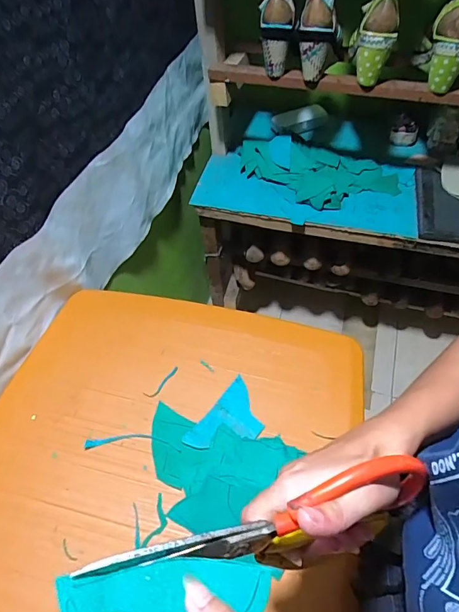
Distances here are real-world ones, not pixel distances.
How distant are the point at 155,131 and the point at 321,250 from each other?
509 millimetres

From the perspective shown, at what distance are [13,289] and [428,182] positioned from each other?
0.915 metres

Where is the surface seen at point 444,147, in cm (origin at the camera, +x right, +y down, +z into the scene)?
(56.8, -41.8, 105.8)

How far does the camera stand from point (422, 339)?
1.413 m

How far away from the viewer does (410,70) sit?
2.768 ft

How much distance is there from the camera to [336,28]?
75.5 cm

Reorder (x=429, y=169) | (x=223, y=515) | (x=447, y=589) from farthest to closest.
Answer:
1. (x=429, y=169)
2. (x=223, y=515)
3. (x=447, y=589)

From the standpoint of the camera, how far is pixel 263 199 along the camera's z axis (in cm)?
92.5

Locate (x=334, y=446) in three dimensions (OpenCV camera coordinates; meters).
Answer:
(0.074, 0.098, 0.302)

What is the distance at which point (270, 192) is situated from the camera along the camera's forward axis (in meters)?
0.940

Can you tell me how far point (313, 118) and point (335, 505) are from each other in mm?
1044

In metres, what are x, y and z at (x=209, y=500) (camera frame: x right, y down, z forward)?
(-0.020, 0.210, 0.477)

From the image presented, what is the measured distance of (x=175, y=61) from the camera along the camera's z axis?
790 millimetres

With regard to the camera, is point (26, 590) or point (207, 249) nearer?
point (26, 590)

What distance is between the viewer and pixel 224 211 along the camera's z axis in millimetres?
932

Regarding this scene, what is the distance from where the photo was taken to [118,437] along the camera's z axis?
1.802ft

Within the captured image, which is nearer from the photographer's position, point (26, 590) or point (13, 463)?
point (26, 590)

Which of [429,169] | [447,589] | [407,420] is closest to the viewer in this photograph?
[447,589]

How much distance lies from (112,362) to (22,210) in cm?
23.3

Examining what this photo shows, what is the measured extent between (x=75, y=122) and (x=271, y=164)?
494mm

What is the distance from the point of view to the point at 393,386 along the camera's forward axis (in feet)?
4.314

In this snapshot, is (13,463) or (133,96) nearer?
(13,463)

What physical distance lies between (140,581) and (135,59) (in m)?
0.679
